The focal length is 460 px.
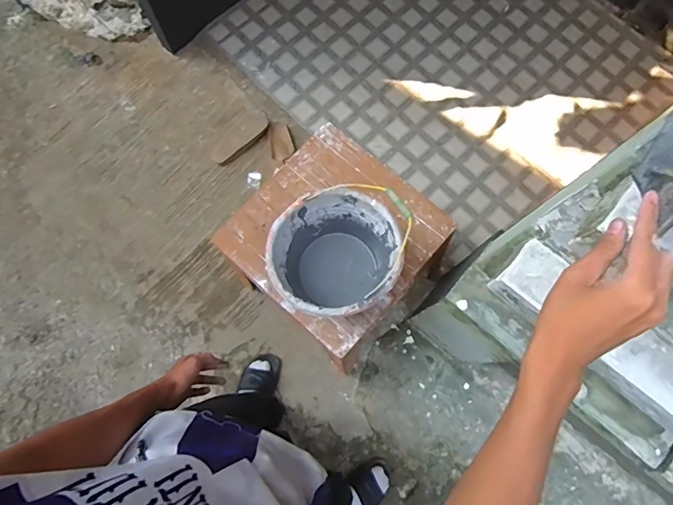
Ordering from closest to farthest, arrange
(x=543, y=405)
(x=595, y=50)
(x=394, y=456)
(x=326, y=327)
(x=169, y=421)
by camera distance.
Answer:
(x=543, y=405) < (x=169, y=421) < (x=326, y=327) < (x=394, y=456) < (x=595, y=50)

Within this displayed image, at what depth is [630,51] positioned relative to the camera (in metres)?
1.853

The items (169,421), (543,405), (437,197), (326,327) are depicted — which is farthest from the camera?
(437,197)

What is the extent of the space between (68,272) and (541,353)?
5.334ft

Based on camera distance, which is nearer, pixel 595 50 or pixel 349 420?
pixel 349 420

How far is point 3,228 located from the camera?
1.627 m

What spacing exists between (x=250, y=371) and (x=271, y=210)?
574 millimetres

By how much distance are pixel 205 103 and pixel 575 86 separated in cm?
144.4

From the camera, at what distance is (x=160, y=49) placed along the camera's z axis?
1794mm

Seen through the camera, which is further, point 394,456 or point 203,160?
point 203,160

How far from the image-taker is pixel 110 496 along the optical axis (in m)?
0.343

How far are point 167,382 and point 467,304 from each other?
62.6cm

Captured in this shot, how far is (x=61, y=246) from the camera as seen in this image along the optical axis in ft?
5.282

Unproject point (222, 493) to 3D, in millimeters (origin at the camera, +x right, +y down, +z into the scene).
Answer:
(-105, 223, 430)

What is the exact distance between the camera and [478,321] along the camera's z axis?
1014mm

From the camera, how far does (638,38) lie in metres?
1.867

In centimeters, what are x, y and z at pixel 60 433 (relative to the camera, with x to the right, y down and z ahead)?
(-30.6, 20.0, 51.5)

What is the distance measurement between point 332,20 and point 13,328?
5.337 ft

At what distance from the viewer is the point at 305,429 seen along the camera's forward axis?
1507 millimetres

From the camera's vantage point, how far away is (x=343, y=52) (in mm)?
1844

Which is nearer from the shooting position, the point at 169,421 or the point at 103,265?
the point at 169,421

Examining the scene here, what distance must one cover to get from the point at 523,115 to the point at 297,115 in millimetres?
866

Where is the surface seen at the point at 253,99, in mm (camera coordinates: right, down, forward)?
(-318, -585, 1774)
